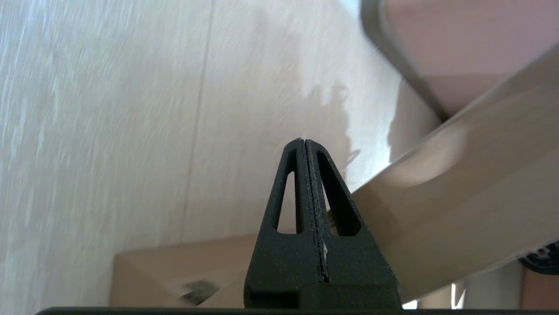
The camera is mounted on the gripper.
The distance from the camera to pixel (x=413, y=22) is 50.3 cm.
